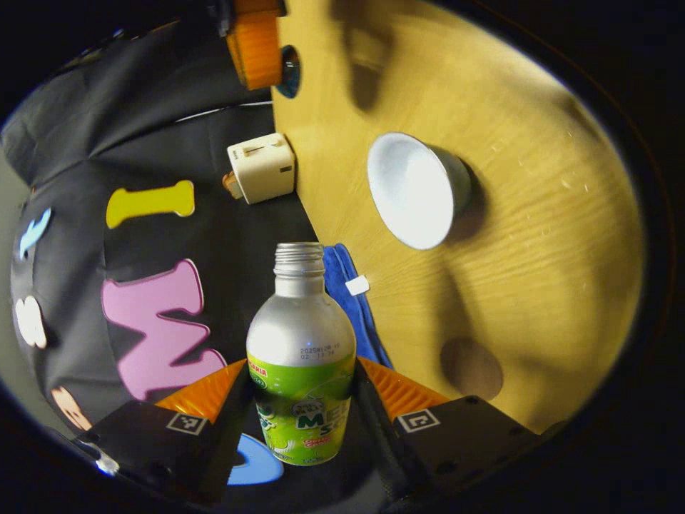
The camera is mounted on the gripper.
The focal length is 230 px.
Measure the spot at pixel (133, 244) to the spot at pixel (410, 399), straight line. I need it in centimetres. ~58.8 cm
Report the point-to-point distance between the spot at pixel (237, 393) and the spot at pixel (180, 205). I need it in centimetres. ~55.0 cm
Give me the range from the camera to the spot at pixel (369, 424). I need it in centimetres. ~7.5 cm
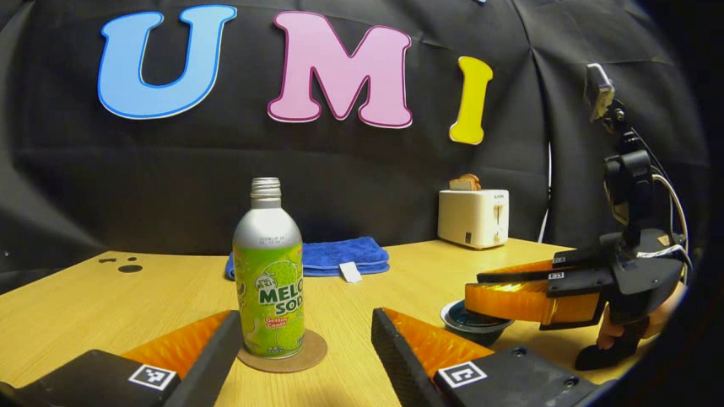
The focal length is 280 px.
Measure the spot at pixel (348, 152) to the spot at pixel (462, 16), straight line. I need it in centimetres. ~62.5 cm
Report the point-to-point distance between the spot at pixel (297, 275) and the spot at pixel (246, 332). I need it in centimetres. ~8.1 cm
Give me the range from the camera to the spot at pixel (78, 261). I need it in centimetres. ~33.4 cm
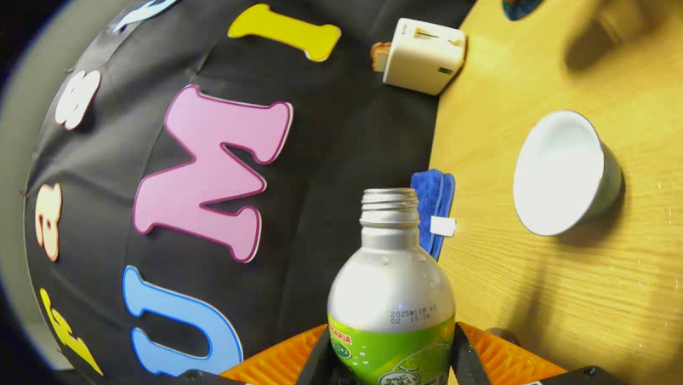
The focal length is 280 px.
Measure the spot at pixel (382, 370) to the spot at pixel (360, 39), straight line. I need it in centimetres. ~68.4 cm
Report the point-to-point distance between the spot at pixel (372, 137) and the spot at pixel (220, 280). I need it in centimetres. ~39.4 cm
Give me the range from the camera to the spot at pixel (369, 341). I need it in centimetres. ~8.6 cm
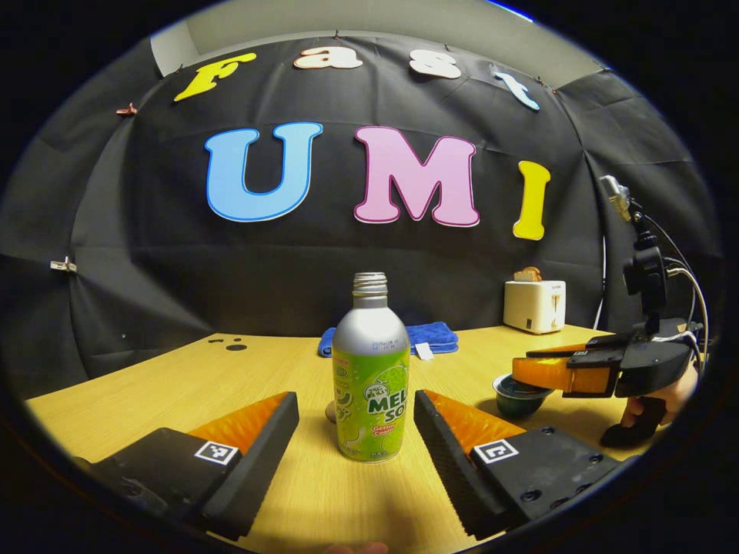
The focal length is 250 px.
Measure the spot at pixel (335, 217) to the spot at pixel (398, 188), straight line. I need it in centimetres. ~15.7 cm
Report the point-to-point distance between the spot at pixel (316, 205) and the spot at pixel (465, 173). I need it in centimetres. ~37.4 cm
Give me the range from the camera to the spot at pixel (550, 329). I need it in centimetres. ~52.6 cm
